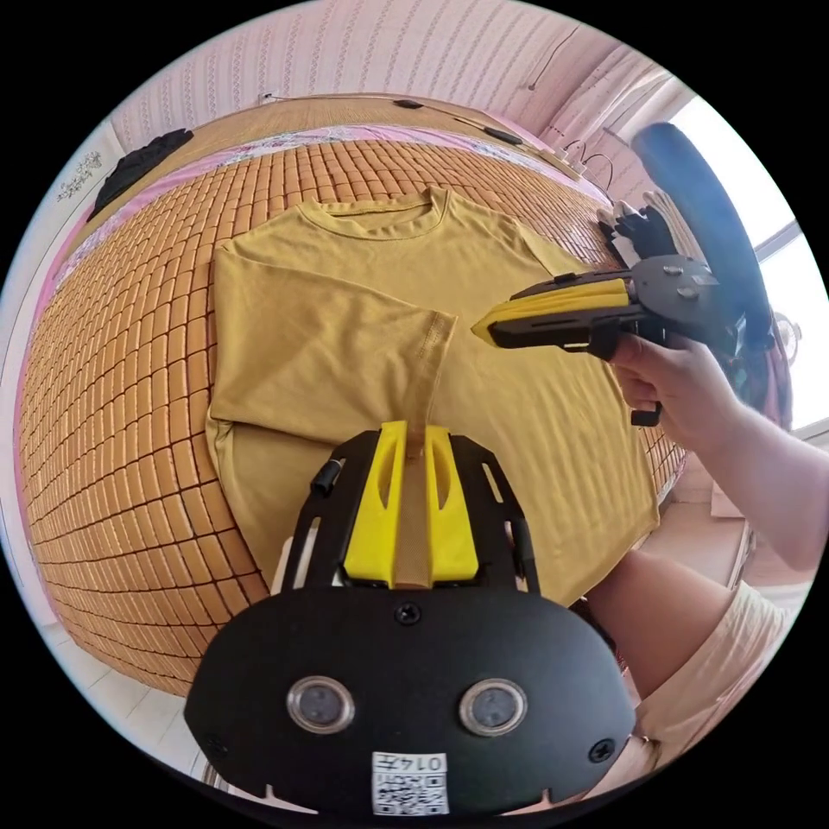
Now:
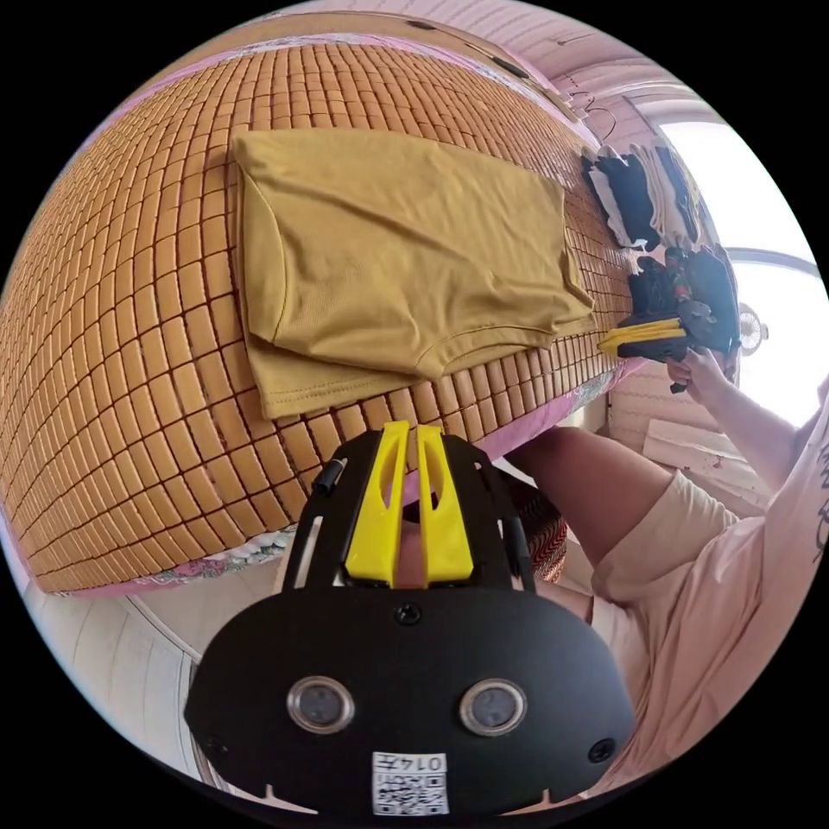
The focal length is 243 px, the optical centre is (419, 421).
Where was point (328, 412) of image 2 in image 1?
hidden
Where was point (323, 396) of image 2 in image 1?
hidden
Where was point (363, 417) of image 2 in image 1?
hidden
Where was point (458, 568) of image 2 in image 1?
on the gripper
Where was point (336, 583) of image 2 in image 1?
on the gripper
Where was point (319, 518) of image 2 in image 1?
on the gripper
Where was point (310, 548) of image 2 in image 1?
on the gripper
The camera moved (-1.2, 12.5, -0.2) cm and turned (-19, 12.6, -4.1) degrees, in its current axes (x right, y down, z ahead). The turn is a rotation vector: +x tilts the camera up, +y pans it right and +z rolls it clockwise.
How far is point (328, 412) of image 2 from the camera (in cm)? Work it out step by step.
Same point in image 1: hidden, so can't triangulate
Estimated depth ≈ 20.4 cm
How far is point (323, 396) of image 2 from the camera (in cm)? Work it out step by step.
Same point in image 1: hidden, so can't triangulate
Estimated depth ≈ 19.8 cm
